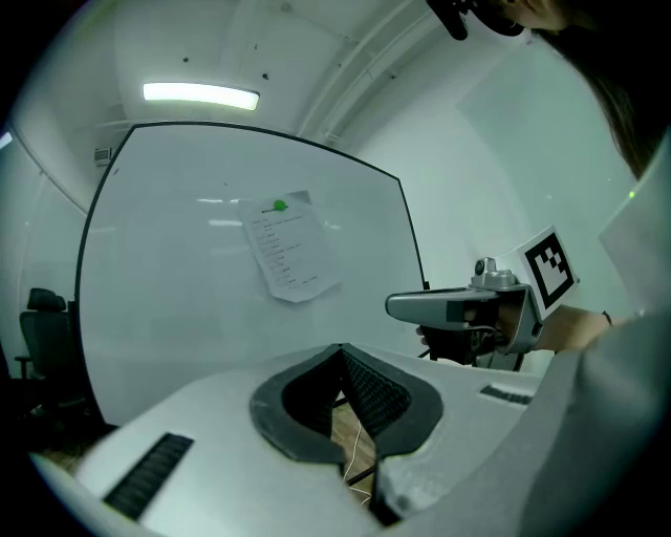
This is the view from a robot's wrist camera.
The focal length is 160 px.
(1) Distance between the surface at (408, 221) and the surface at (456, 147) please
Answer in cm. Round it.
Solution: ~94 centimeters.
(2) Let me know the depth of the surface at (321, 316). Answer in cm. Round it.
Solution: ~41 centimeters.
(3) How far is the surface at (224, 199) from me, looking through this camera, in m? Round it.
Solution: ~0.34 meters.
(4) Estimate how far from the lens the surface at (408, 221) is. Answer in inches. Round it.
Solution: ~29 inches.
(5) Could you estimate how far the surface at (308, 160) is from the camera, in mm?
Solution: ~498 millimeters.
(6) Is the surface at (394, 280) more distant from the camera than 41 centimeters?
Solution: Yes.
